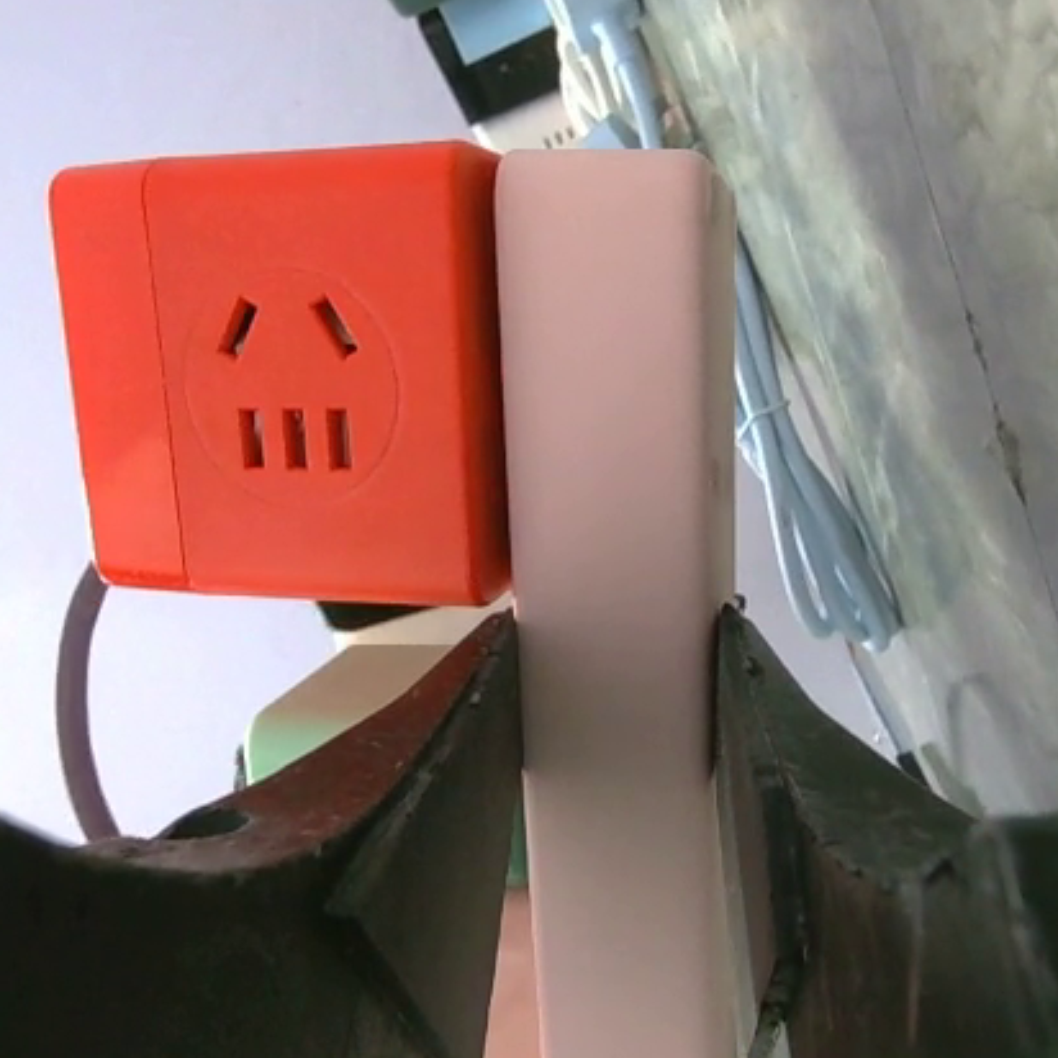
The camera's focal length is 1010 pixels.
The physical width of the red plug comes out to 47mm.
